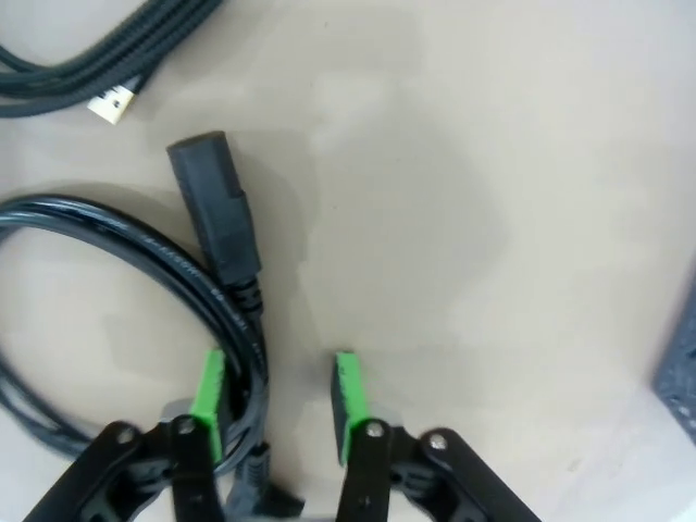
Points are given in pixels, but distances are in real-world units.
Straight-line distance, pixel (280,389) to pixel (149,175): 9.7 cm.
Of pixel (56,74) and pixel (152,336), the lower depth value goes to pixel (56,74).
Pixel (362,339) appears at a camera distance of 15.0 cm.
